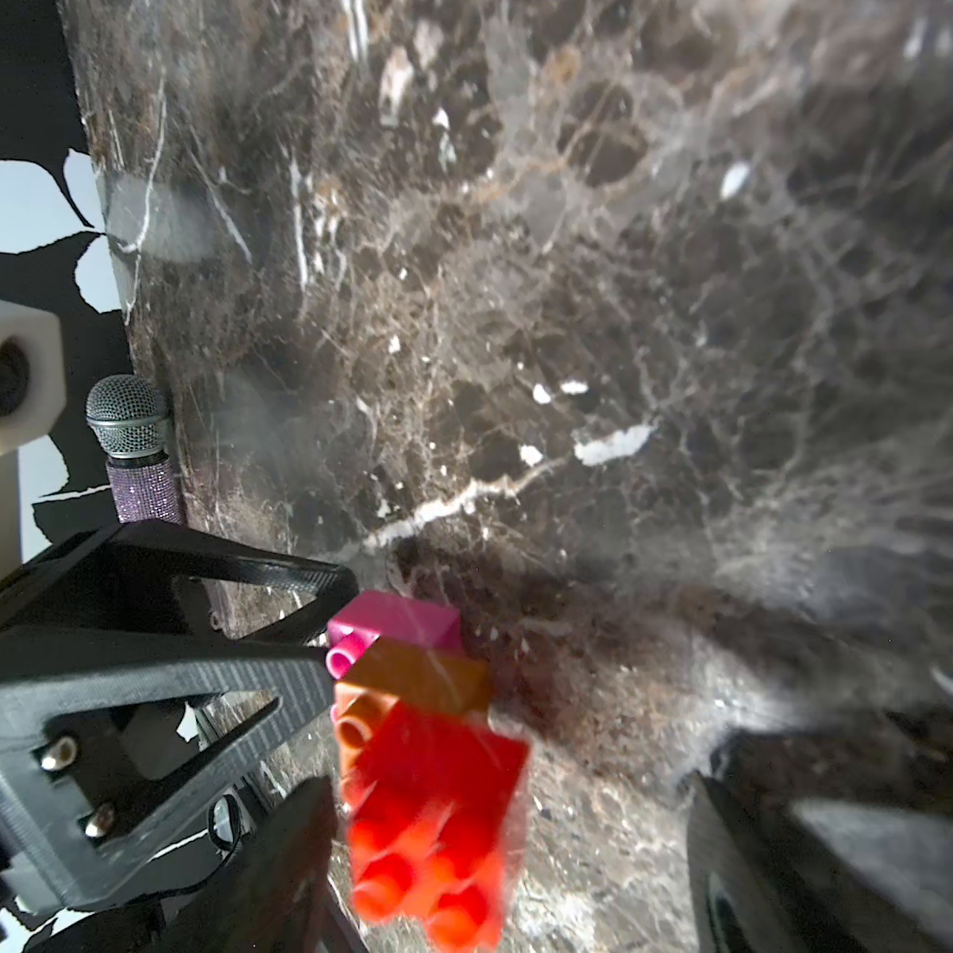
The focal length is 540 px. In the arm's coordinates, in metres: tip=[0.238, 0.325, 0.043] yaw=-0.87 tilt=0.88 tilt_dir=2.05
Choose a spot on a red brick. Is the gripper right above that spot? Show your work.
Red brick: at (434, 808)
Going straight down, the gripper lands at: (620, 714)
Error right in the image ≈ -0.020 m
Error up in the image ≈ -0.017 m
Image right, in the arm's axes = (cos(yaw), sin(yaw)) = (cos(-0.87), sin(-0.87)) = (0.645, -0.764)
Image up, in the arm's axes = (-sin(yaw), cos(yaw)) = (0.764, 0.645)
Move = error right × image right + error up × image up = -0.020 × (0.645, -0.764) + (-0.017) × (0.764, 0.645) = (-0.026, 0.004) m
New position = tip + move = (0.238, 0.325) + (-0.026, 0.004) = (0.212, 0.329) m
Length of the move = √((-0.026)² + 0.004²) = 0.026 m
Lined up (within 0.02 m)? 0.026 ≥ 0.02, so no
